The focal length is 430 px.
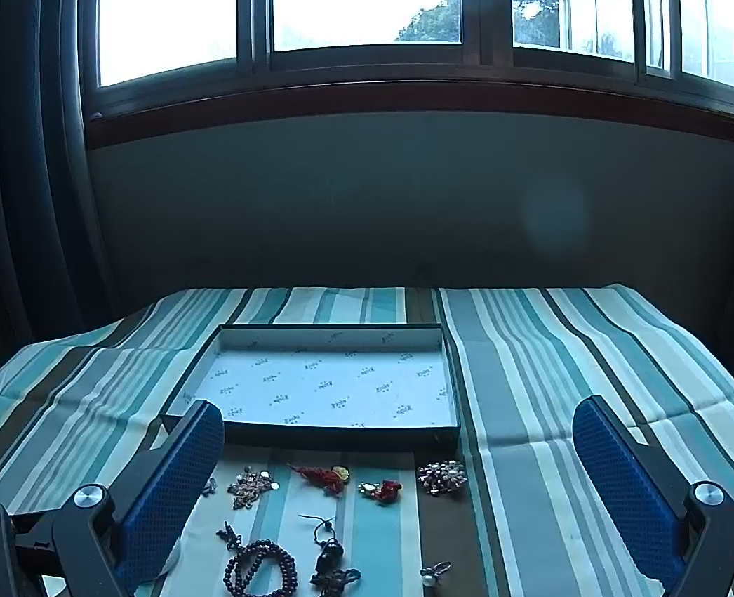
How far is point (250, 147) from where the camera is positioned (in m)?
0.932

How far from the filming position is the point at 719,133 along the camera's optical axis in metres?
0.819

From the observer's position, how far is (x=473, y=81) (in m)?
0.854

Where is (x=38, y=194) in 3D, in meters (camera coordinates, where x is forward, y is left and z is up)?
(0.770, 0.778, 0.234)

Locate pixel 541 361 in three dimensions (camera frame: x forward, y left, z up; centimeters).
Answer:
(54.8, -23.6, -8.7)

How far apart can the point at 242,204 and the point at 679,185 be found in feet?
3.740

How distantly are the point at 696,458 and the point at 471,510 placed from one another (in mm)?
265

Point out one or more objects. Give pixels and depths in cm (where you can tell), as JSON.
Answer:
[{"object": "dark bead bracelet", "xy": [261, 580]}, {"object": "gold brooch", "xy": [252, 487], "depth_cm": 38.3}, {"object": "table", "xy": [603, 376], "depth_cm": 49.9}, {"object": "shallow dark-rimmed box tray", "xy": [340, 433], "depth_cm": 41.5}, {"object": "flower brooch", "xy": [443, 476], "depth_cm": 37.2}, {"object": "red tassel charm", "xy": [323, 476], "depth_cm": 38.9}]

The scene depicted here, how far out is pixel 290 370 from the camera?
567 millimetres

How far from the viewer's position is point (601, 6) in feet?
2.792

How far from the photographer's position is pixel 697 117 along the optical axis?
813 millimetres

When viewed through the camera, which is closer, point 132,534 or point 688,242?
point 132,534

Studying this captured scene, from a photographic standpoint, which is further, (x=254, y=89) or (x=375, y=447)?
(x=254, y=89)

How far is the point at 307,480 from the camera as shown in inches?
15.57

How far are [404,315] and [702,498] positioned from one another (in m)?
0.659

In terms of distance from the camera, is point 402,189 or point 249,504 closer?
point 249,504

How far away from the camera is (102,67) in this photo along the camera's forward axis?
3.104 feet

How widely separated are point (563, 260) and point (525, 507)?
0.812m
